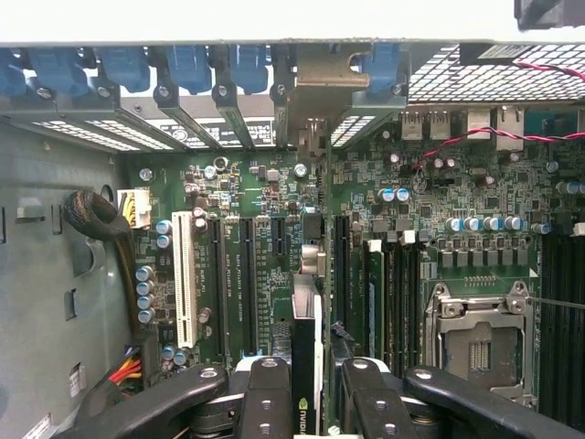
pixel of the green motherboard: (232, 191)
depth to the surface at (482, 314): 241mm
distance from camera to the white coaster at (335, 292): not visible
